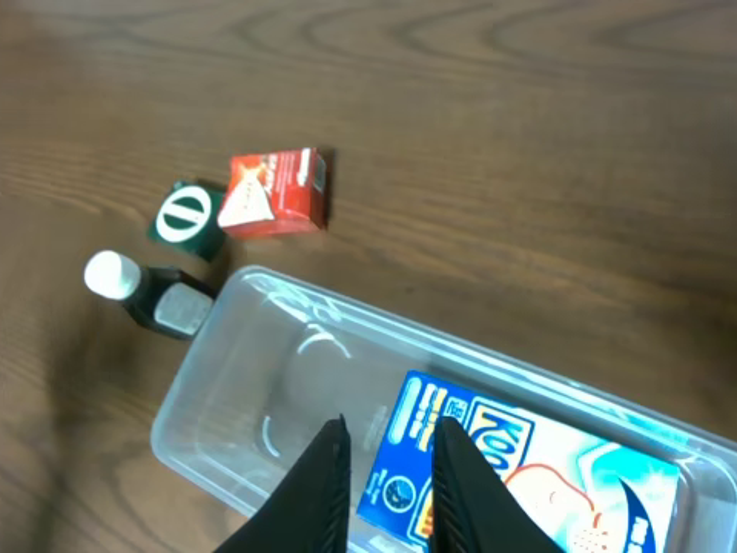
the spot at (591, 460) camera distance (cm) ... 28.4
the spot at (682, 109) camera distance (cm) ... 38.4
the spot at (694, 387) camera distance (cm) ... 31.5
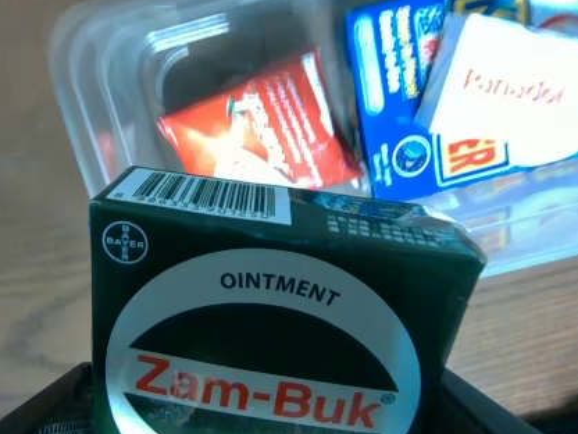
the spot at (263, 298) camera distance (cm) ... 7.1
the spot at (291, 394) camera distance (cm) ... 7.7
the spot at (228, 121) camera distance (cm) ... 21.3
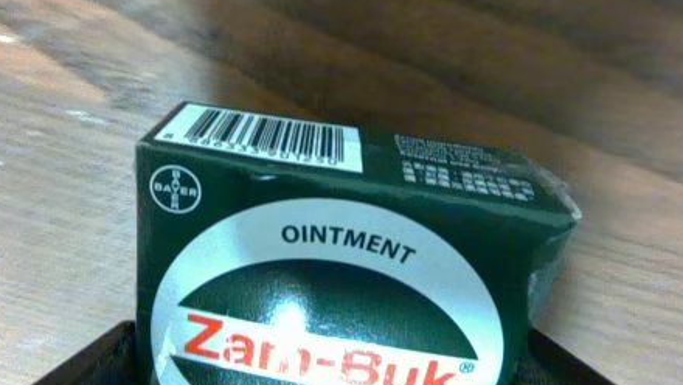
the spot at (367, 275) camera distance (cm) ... 7.4
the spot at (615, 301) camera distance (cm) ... 12.7
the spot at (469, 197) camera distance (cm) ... 7.1
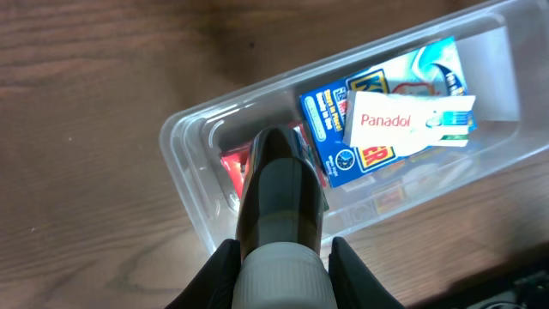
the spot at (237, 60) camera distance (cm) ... 28.3
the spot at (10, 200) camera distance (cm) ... 27.3
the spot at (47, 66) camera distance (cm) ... 26.1
